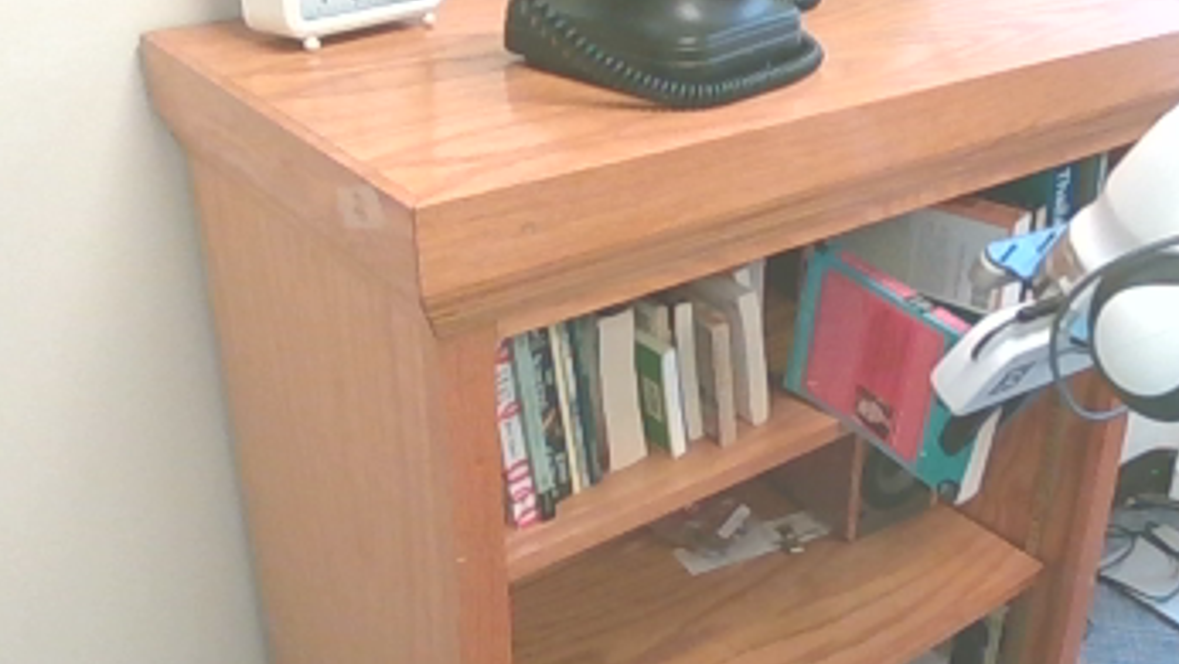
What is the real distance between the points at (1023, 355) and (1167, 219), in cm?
12.8
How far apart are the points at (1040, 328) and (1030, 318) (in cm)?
2.7
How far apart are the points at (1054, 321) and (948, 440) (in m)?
0.17
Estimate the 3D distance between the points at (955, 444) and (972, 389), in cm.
14.2
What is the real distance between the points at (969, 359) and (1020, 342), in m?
0.04
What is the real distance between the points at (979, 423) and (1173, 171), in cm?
26.0
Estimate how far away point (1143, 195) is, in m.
0.85
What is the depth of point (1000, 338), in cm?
89.5
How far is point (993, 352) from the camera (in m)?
0.90
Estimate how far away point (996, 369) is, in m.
0.90
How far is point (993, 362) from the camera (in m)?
0.90
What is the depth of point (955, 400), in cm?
92.7
